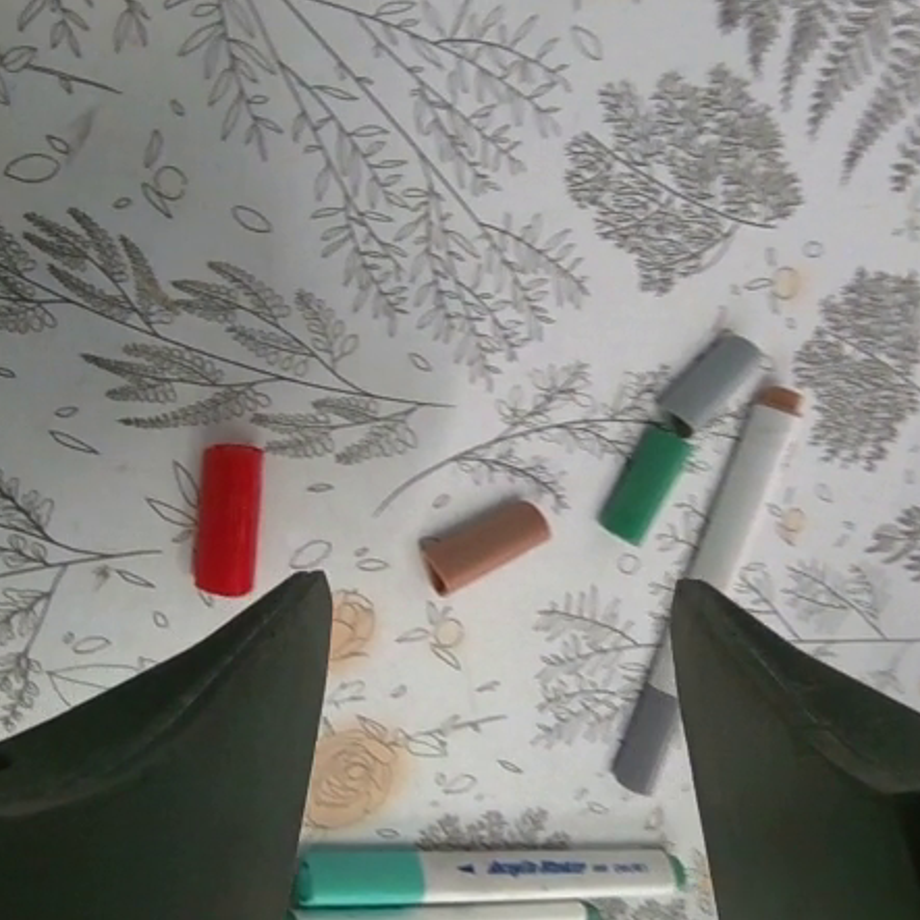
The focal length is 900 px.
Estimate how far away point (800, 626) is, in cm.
28.8
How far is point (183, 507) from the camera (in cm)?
18.6
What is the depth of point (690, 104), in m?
0.224
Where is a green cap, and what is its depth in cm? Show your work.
Location: (659, 460)
Edges: (617, 536), (673, 432)
Span in pixels = sqrt((673 - 617)^2 + (536 - 432)^2) = 118 px
True span ≈ 3.1 cm
Distance from the camera = focal length * true span / span in pixels = 900 * 3.1 / 118 = 23.6 cm
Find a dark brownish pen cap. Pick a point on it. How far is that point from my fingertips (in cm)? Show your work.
Where the fingertips would meet: at (506, 598), depth ≈ 14.9 cm
Dark brownish pen cap: at (468, 553), depth ≈ 21.1 cm
Forward = object depth - fingertip depth = 21.1 - 14.9 = 6.2 cm
Right of the fingertips ≈ -1.0 cm
Down from the fingertips ≈ -0.3 cm
Straight-line distance = sqrt(forward^2 + right^2 + down^2) = sqrt(6.2^2 + (-1.0)^2 + (-0.3)^2) = 6.3 cm
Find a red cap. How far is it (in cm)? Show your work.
Location: (231, 495)
Edges: (222, 594), (234, 445)
Span in pixels = sqrt((234 - 222)^2 + (594 - 445)^2) = 149 px
True span ≈ 3.1 cm
Distance from the camera = focal length * true span / span in pixels = 900 * 3.1 / 149 = 18.7 cm
